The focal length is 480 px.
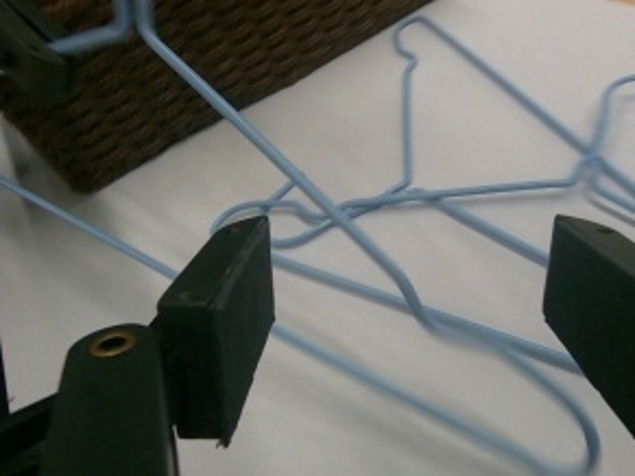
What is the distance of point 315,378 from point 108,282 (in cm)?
16.0

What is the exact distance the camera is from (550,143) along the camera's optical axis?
277 millimetres

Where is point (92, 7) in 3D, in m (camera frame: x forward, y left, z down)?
(0.311, 0.141, -0.146)

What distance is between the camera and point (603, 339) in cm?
7.9

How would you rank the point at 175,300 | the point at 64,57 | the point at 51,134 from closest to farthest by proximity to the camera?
the point at 175,300 < the point at 64,57 < the point at 51,134

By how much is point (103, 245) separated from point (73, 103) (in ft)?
0.33

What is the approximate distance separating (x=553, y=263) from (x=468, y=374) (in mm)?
121

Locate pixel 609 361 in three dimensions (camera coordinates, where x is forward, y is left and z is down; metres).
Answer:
(0.078, -0.051, 0.021)

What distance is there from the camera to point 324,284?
10.26 inches

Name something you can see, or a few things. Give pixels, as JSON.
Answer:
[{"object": "lifted wire", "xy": [363, 239]}]

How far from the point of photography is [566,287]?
0.299ft

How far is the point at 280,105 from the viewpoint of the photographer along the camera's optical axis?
1.273 ft

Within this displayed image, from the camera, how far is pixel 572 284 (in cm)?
8.9

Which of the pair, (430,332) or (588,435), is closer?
(588,435)

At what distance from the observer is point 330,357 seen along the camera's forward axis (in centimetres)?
23.2

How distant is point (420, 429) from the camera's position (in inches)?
7.77

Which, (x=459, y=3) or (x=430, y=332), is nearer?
(x=430, y=332)

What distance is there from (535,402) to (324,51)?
0.32 metres
